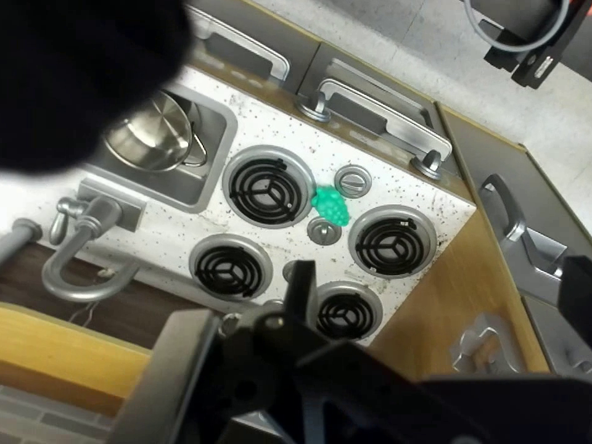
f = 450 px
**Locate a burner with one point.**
(267, 193)

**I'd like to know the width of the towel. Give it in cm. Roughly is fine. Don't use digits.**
No towel visible

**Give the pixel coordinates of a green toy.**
(331, 206)

